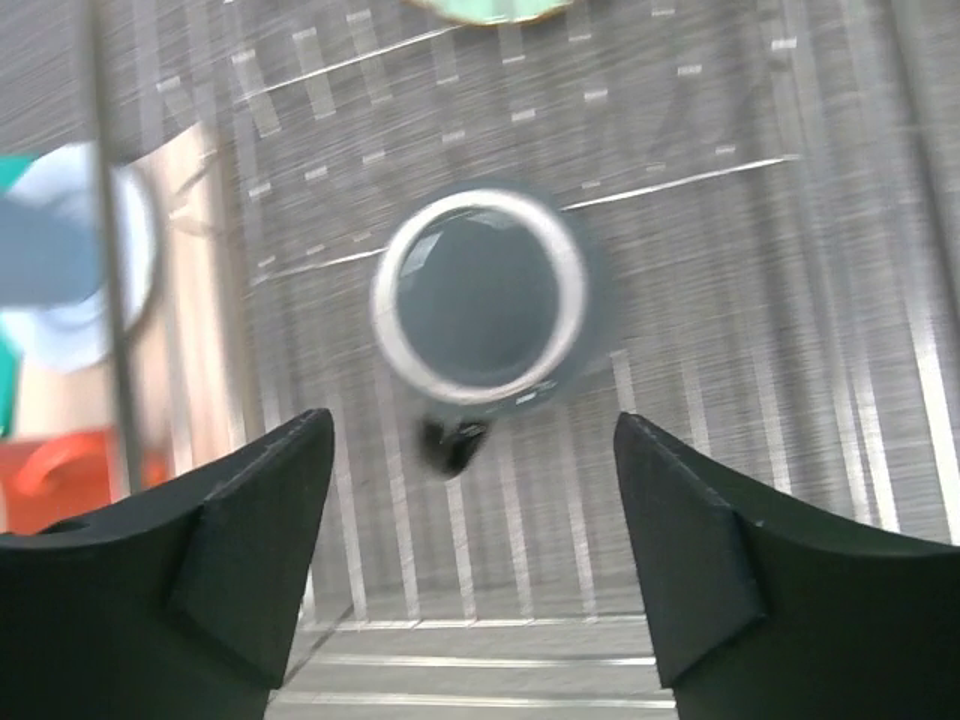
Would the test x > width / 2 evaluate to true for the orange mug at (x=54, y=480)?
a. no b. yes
a

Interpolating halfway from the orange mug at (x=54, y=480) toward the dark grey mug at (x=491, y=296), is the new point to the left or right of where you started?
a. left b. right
b

